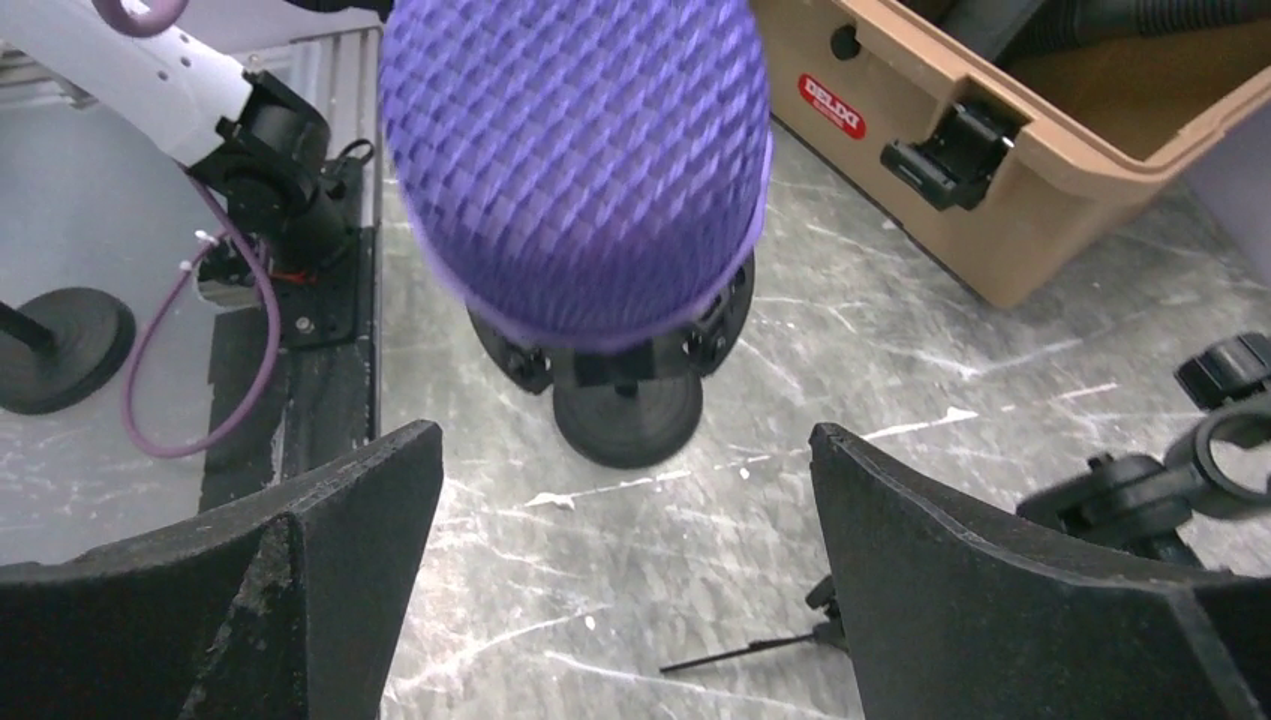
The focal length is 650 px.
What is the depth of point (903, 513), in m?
0.09
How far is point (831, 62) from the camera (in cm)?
50.1
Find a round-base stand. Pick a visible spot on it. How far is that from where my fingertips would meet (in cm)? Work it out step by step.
Where the fingertips would meet: at (622, 438), depth ≈ 14.9 cm
Round-base stand: at (624, 423), depth ≈ 45.7 cm
Ahead = object depth - fingertip depth = 45.7 - 14.9 = 30.8 cm
Right of the fingertips ≈ -1.0 cm
Down from the fingertips ≈ 2.8 cm
Straight-line distance = √(ahead² + right² + down²) = √(30.8² + (-1.0)² + 2.8²) = 30.9 cm
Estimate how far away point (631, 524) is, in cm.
44.2
